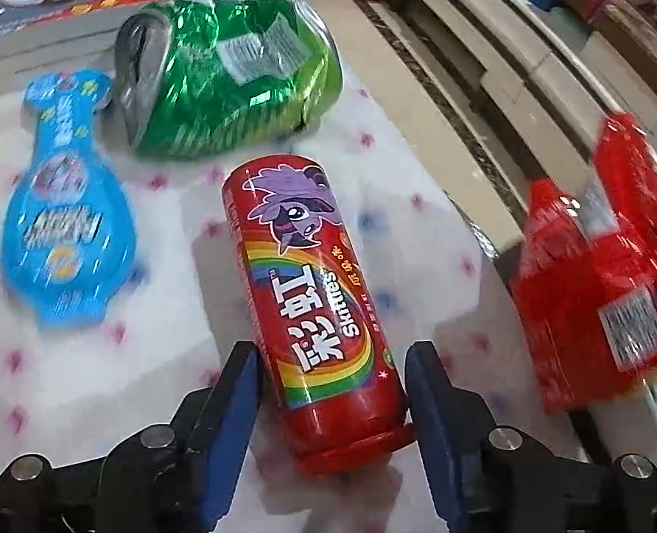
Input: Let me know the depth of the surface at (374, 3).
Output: 121.0 centimeters.
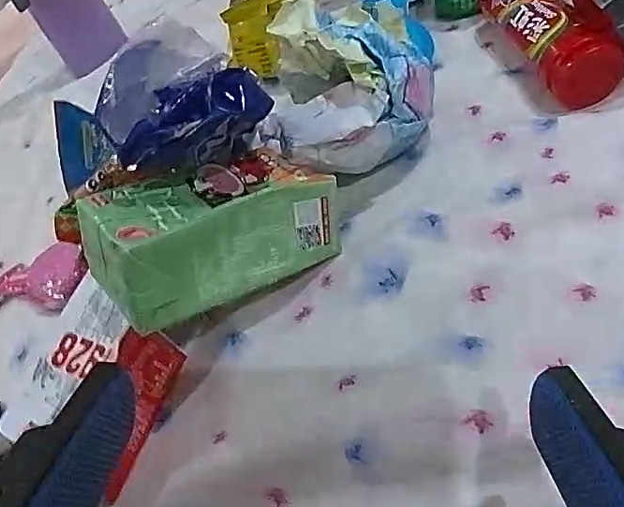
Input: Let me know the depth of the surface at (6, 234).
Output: 34.4 centimeters.
